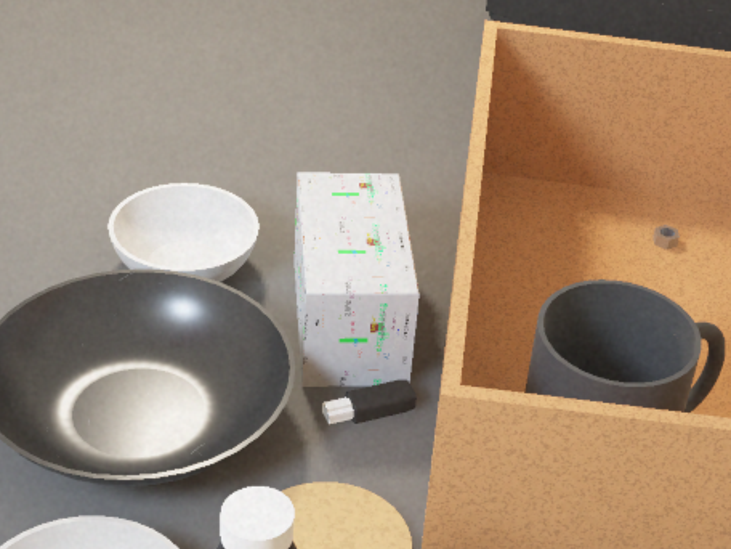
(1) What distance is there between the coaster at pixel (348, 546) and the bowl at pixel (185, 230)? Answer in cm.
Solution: 28.6
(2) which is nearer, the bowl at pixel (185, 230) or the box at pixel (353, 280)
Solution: box
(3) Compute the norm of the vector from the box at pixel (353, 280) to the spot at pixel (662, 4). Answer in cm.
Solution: 45.1
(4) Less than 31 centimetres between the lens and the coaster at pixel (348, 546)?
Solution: No
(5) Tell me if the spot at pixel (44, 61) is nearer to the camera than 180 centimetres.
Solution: Yes
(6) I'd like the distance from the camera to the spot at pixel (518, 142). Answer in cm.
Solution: 102.5
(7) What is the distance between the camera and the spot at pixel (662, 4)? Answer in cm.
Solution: 113.6
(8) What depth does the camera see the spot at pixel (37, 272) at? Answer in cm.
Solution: 92.7
